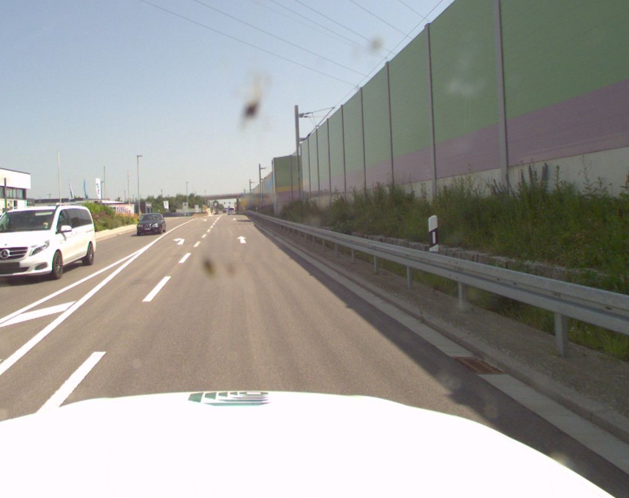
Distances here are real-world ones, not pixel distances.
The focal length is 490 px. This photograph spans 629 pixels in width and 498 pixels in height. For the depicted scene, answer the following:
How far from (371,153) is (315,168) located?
13.6m

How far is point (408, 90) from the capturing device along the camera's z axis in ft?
55.4

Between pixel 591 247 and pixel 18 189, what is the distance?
66.7m

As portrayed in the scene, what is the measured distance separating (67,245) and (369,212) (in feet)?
34.4

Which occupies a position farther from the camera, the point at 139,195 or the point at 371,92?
the point at 139,195

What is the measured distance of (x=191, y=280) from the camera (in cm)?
1056

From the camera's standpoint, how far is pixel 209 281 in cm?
1037

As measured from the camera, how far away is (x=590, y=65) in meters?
9.03

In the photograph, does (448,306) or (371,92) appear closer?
(448,306)

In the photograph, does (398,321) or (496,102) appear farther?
(496,102)

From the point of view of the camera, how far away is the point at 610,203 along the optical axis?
28.3 feet

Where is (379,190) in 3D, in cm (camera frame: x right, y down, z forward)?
(218, -217, 1886)

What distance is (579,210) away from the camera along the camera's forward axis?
8.78 m

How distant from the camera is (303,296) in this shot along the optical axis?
29.0ft

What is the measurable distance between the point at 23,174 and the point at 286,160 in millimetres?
36877

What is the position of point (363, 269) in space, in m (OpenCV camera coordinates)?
(1.03, 0.45, 12.15)

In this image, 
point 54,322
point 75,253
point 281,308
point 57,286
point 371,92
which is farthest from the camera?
point 371,92

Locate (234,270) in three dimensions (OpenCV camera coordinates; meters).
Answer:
(-2.10, 0.52, 12.29)

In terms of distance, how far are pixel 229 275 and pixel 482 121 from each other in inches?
277

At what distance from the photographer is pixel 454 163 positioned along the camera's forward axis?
14076 mm

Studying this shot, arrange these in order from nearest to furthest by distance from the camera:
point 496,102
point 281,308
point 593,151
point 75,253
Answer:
point 281,308 → point 593,151 → point 496,102 → point 75,253

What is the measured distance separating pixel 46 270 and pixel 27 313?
4.58 m

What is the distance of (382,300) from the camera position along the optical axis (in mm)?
8637
